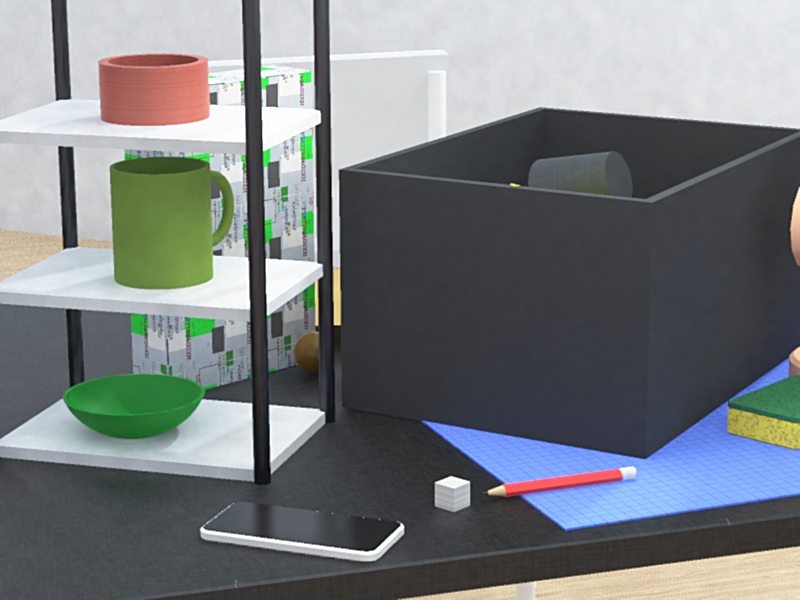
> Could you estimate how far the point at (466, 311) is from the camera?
~1.73 metres
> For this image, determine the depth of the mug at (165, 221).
~1.65 metres
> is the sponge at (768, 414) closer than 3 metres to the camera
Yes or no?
yes
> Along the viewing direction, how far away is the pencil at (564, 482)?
~1.60 metres
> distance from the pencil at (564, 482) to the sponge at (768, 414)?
~0.22 metres
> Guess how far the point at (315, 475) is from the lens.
~1.65 metres
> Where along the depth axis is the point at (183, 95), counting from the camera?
~1.64 metres
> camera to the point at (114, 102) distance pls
~1.65 metres
